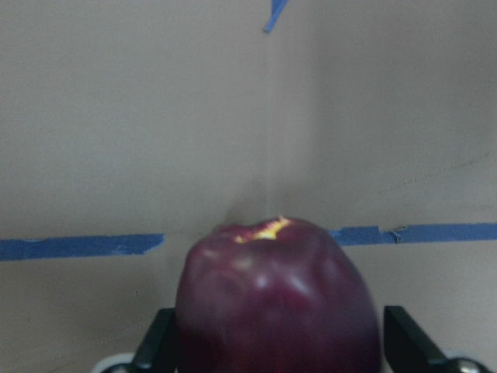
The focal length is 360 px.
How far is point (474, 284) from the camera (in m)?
0.20
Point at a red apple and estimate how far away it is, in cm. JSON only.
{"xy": [273, 299], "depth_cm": 14.3}
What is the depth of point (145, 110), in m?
0.17
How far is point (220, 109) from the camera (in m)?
0.17
